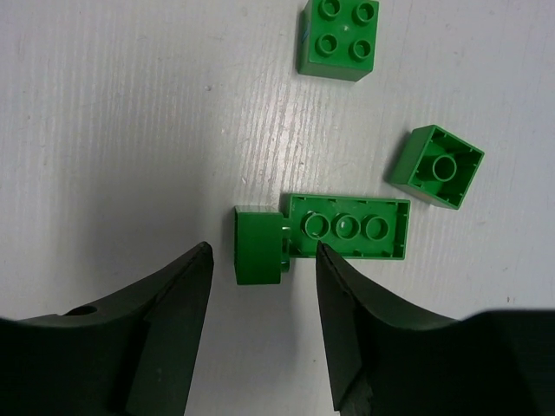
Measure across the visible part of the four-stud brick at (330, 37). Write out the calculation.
Physical size ≈ 3.6 cm
Edges: (300, 35), (375, 41)
Size in pixels = √((375 − 300)² + (41 − 35)²) = 75 px
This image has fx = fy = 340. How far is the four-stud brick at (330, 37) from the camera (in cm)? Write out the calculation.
Distance from the camera = focal length × physical size ÷ size in pixels = 340 × 3.6 ÷ 75 = 16.3 cm
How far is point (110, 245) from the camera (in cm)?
16.4
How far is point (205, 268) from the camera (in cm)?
13.6
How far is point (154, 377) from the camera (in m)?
0.080
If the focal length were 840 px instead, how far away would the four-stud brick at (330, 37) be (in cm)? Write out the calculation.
Distance from the camera = focal length × physical size ÷ size in pixels = 840 × 3.6 ÷ 75 = 40.3 cm
